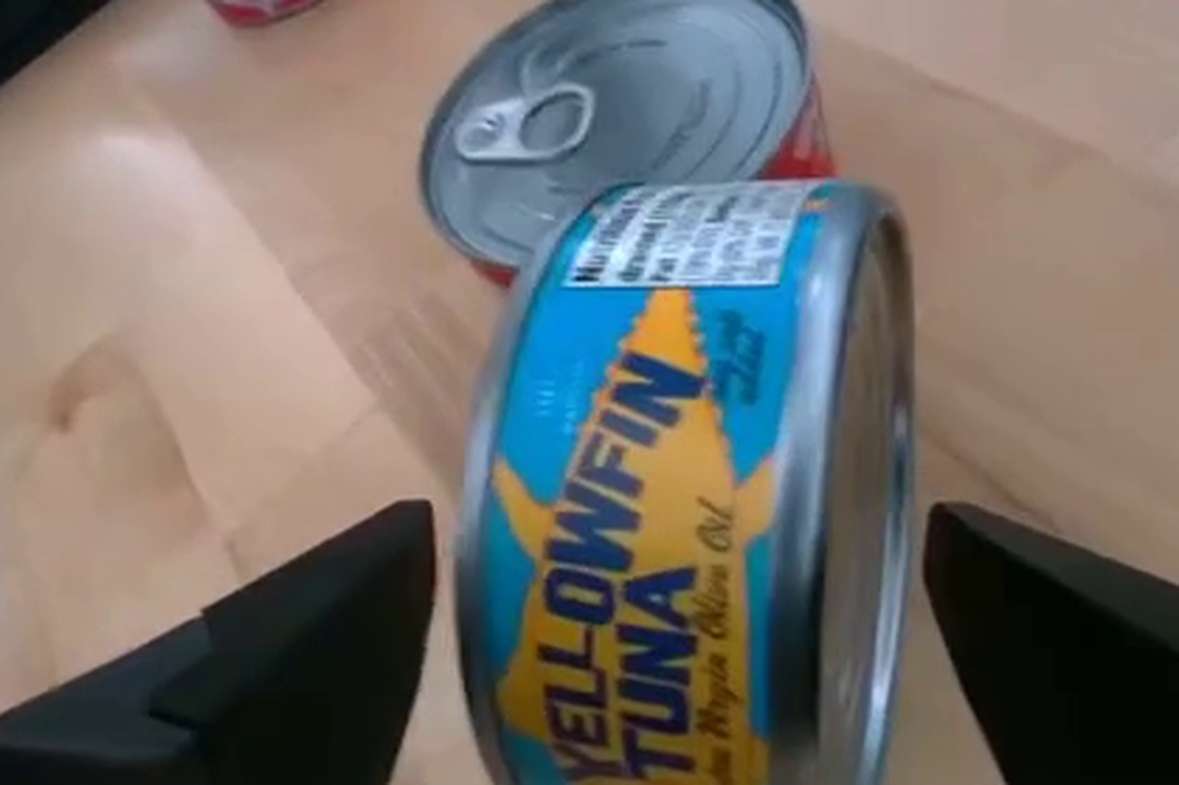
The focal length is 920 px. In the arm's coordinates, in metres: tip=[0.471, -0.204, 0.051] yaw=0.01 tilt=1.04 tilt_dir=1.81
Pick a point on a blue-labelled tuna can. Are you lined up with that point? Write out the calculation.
Blue-labelled tuna can: at (682, 530)
Spot straight below the gripper: (690, 557)
Error right in the picture ≈ 0.007 m
Error up in the picture ≈ -0.012 m, after correcting for the viewing angle (in raw pixels, the point is above the landing spot)
Picture right, in the arm's axes = (cos(yaw), sin(yaw)) = (cos(0.01), sin(0.01)) = (1.000, 0.010)
Picture up, in the arm's axes = (-sin(yaw), cos(yaw)) = (-0.010, 1.000)
Move = error right * picture right + error up * picture up = 0.007 * (1.000, 0.010) + (-0.012) * (-0.010, 1.000) = (0.007, -0.012) m
Goal = tip + move = (0.471, -0.204) + (0.007, -0.012) = (0.478, -0.216) m
Length of the move = sqrt(0.007^2 + (-0.012)^2) = 0.014 m
Lined up (within 0.02 m)? 0.014 < 0.02, so yes
